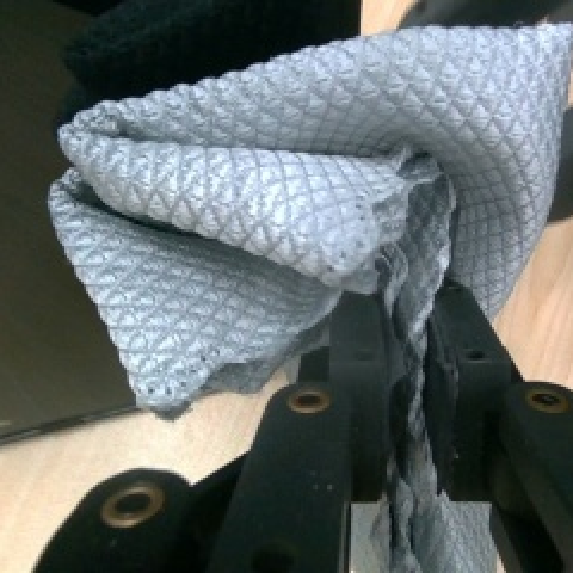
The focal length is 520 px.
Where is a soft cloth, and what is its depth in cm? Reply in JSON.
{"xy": [294, 182], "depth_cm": 7.3}
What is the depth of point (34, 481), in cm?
15.5
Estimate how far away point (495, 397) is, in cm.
7.4
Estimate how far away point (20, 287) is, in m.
0.112
